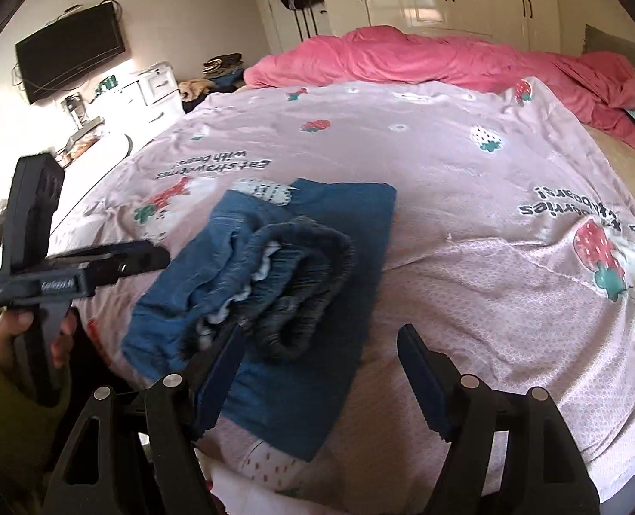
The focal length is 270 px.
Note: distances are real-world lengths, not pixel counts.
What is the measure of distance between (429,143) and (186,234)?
13.71 inches

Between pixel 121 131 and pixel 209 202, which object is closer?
pixel 209 202

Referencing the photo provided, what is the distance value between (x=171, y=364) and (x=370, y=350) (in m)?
0.14

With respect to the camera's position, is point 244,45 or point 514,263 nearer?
point 514,263

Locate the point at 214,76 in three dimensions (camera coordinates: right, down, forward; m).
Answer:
(-0.894, -1.573, 1.770)

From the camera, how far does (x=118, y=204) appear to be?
0.41 metres

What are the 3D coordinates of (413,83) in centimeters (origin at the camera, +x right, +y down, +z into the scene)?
(28.2, -52.0, 62.1)

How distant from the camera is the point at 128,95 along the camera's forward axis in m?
1.00

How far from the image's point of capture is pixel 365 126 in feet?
1.31

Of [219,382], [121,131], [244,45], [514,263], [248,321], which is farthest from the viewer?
[244,45]

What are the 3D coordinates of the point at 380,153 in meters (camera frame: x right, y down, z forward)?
(0.085, -0.141, 0.331)

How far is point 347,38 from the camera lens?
3.778 ft

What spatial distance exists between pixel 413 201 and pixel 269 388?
21.7cm

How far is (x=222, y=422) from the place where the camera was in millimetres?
155

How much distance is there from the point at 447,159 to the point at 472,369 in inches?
10.75

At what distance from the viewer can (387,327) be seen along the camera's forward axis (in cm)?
16.3

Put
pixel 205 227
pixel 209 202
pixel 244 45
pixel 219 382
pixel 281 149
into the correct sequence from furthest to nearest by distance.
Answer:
pixel 244 45 → pixel 281 149 → pixel 209 202 → pixel 205 227 → pixel 219 382

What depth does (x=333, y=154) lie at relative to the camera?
349 mm

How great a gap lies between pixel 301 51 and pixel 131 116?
1110mm

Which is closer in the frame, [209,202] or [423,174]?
[423,174]

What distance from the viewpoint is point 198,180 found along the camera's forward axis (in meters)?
0.39

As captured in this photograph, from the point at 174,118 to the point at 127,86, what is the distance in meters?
0.42

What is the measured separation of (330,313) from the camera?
17.1cm
